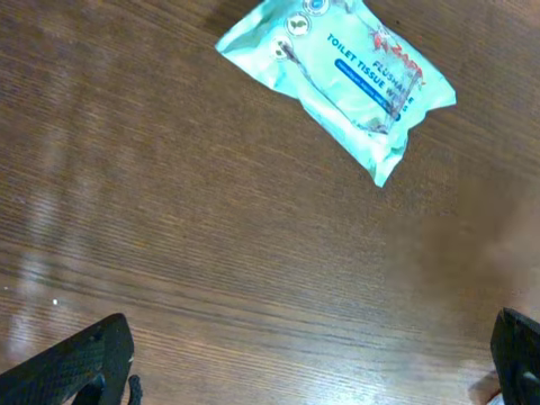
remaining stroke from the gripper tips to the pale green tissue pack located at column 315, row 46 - 142 mm.
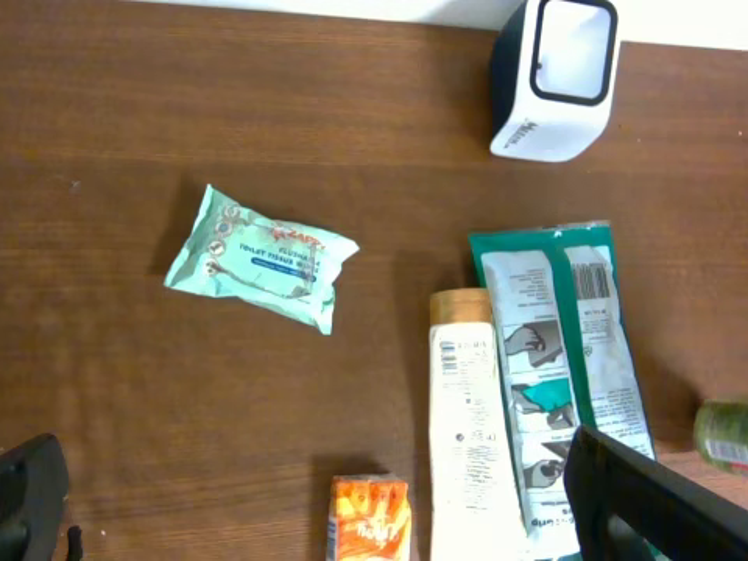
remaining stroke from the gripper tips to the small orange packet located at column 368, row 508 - 180 mm.
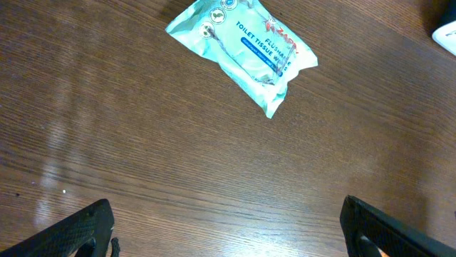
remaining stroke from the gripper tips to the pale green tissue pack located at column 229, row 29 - 142 mm.
